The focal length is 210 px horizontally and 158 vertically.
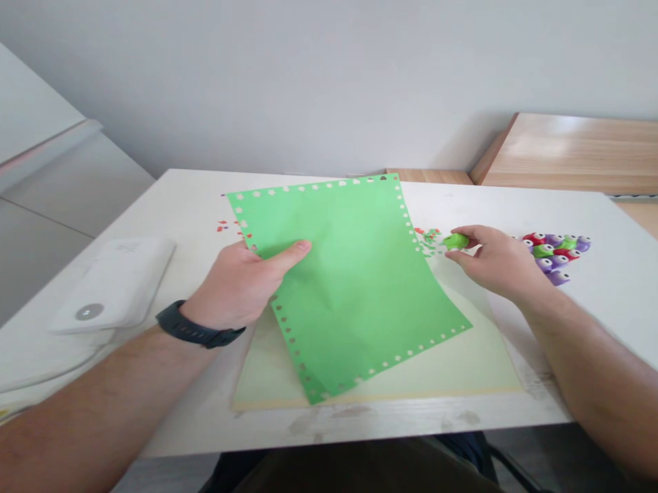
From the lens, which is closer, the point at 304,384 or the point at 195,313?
the point at 195,313

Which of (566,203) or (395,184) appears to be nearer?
(395,184)

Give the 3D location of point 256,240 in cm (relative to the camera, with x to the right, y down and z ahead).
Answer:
(-7.2, -0.9, 24.1)

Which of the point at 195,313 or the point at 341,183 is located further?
the point at 341,183

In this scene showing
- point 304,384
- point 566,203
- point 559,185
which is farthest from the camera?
point 559,185

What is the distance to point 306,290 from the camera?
265 mm

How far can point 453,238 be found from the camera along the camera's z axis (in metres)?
0.281

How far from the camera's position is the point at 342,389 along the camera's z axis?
8.85 inches

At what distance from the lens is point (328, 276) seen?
0.883 feet

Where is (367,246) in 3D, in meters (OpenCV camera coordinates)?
(0.051, 0.000, 0.275)

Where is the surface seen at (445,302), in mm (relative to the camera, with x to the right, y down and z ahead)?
(157, 102, 267)

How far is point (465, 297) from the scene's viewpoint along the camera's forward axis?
27.0 centimetres

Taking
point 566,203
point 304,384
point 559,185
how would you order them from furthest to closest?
point 559,185 > point 566,203 > point 304,384

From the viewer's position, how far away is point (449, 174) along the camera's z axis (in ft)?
2.986

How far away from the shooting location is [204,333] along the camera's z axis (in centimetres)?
19.9

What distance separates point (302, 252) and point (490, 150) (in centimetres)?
99.4

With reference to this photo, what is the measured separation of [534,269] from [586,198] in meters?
0.435

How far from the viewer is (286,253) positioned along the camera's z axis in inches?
9.49

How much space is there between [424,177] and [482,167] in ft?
0.817

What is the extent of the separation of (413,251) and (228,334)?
23.6 centimetres

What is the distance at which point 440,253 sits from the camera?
12.59 inches

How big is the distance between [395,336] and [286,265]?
0.167 m

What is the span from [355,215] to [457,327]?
9.08 inches
